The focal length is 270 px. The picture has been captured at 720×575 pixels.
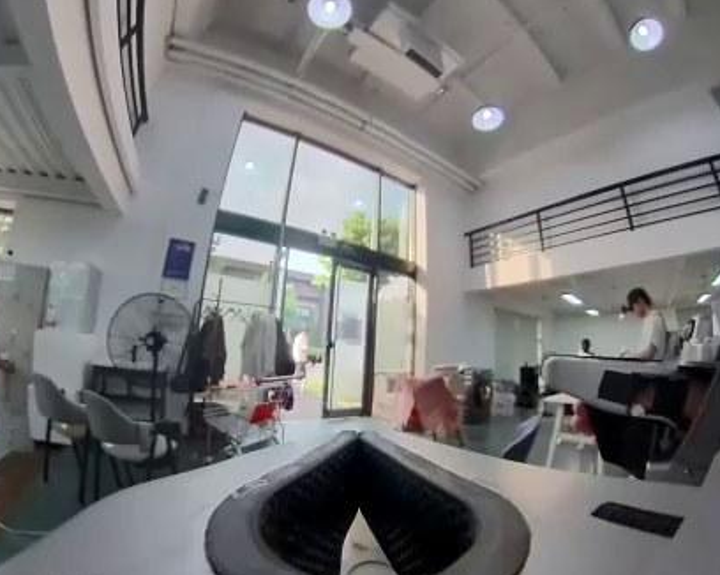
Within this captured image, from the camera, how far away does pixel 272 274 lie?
349.2cm

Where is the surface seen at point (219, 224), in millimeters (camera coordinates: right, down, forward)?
(-1795, -823, 3162)

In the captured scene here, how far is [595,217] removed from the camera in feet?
11.238

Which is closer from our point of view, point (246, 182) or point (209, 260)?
point (209, 260)

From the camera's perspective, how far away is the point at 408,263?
488.6cm

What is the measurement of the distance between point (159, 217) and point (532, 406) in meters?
7.392

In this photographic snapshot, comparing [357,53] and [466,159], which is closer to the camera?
[357,53]

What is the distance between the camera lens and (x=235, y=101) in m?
3.280

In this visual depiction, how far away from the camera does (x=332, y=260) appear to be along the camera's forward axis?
407.2 centimetres

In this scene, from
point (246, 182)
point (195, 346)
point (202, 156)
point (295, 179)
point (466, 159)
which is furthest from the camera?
point (466, 159)

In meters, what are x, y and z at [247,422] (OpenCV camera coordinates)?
(-0.786, 0.947, 1.658)

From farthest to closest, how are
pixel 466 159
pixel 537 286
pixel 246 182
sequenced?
1. pixel 466 159
2. pixel 537 286
3. pixel 246 182

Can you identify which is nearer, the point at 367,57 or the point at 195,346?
the point at 195,346

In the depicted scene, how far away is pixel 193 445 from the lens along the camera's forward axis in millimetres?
2129

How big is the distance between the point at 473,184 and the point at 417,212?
162.4 cm

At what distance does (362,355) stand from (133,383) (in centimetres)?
308.4

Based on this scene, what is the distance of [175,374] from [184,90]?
373.0cm

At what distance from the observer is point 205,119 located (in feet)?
9.886

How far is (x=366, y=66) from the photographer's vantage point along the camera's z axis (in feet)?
11.194

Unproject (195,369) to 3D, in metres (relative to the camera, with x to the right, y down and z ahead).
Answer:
(-1.744, 0.858, 2.470)

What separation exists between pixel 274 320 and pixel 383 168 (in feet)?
11.824

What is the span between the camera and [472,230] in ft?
18.017

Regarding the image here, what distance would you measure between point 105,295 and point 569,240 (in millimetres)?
6399
